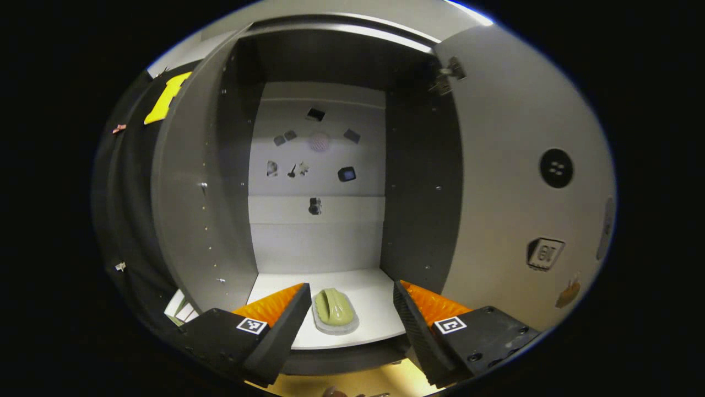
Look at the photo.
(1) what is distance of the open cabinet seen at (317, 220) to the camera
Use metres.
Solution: 0.445 metres
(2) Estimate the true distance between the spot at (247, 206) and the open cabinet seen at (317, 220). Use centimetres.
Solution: 18.7 centimetres
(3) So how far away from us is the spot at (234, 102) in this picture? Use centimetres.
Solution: 22.7 centimetres
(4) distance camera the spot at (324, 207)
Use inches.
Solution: 17.6 inches
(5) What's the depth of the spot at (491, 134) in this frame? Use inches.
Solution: 5.7 inches
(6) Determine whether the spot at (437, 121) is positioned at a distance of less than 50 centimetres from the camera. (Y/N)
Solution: Y
